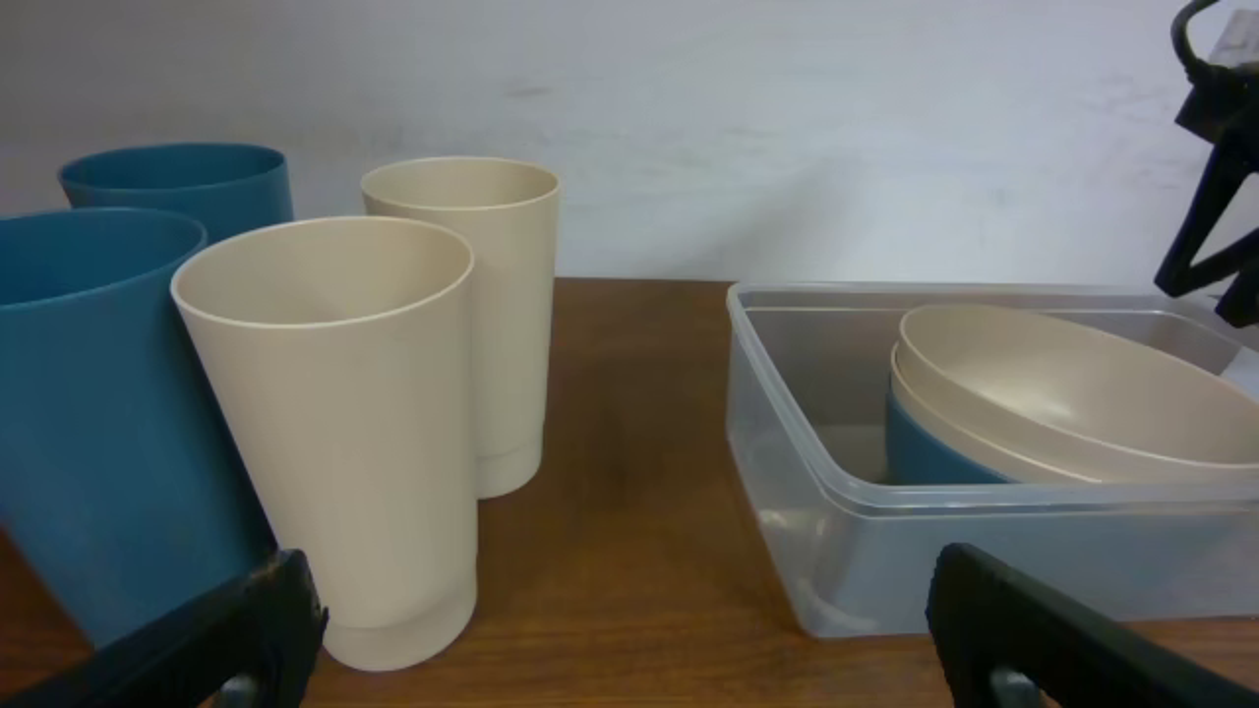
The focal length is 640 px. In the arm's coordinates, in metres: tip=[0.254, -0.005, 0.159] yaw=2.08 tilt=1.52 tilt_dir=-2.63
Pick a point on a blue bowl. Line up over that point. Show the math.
Blue bowl: at (925, 463)
Going straight down, the gripper lands: below the picture
Error right in the picture: about 0.155 m
Error up in the picture: about 0.186 m
Picture right, in the arm's axes = (cos(yaw), sin(yaw)) = (cos(2.08), sin(2.08)) = (-0.487, 0.873)
Picture up, in the arm's axes = (-sin(yaw), cos(yaw)) = (-0.873, -0.487)
Move = error right * picture right + error up * picture up = 0.155 * (-0.487, 0.873) + 0.186 * (-0.873, -0.487) = (-0.238, 0.045) m
New position = tip + move = (0.254, -0.005) + (-0.238, 0.045) = (0.016, 0.040) m
Distance to move = sqrt((-0.238)^2 + 0.045^2) = 0.242 m
Lined up already (within 0.02 m)? 0.242 >= 0.02, so no
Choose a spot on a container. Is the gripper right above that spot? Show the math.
Container: at (1143, 547)
Going straight down, the gripper lands: below the picture
Error right in the picture: about 0.218 m
Error up in the picture: about 0.122 m
Picture right, in the arm's axes = (cos(yaw), sin(yaw)) = (cos(2.08), sin(2.08)) = (-0.487, 0.873)
Picture up, in the arm's axes = (-sin(yaw), cos(yaw)) = (-0.873, -0.487)
Move = error right * picture right + error up * picture up = 0.218 * (-0.487, 0.873) + 0.122 * (-0.873, -0.487) = (-0.213, 0.131) m
New position = tip + move = (0.254, -0.005) + (-0.213, 0.131) = (0.041, 0.126) m
Distance to move = sqrt((-0.213)^2 + 0.131^2) = 0.250 m
Lined up (within 0.02 m)? 0.250 >= 0.02, so no
